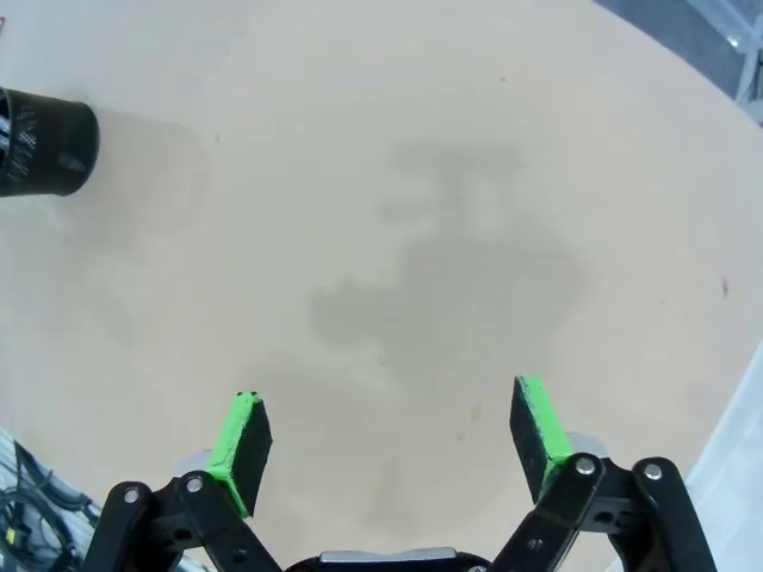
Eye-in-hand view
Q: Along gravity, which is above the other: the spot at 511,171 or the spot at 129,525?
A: the spot at 129,525
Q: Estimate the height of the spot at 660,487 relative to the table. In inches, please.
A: 8.3 in
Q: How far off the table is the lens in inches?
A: 11.0 in
